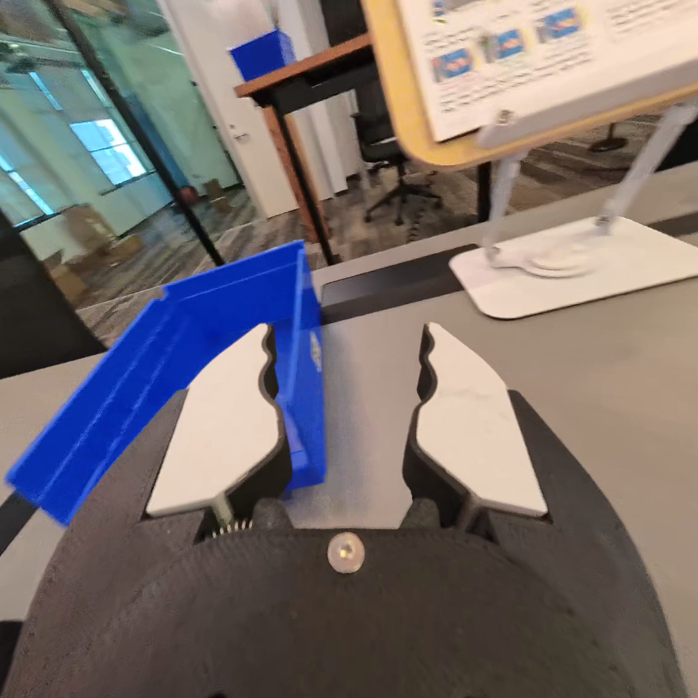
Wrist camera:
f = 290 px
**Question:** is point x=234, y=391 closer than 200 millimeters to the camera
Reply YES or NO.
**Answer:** YES

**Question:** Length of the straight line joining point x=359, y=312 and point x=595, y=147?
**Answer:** I get 3293 millimeters.

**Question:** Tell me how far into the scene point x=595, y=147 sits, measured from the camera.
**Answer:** Somewhere near 2431 millimeters.

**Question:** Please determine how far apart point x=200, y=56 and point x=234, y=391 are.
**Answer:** Best guess: 4205 millimeters.

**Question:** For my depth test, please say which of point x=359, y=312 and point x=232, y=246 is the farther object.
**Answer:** It's point x=232, y=246.

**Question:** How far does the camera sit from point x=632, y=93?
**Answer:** Estimated at 222 millimeters.

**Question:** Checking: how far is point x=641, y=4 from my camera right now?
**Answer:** Point x=641, y=4 sits about 228 millimeters away.

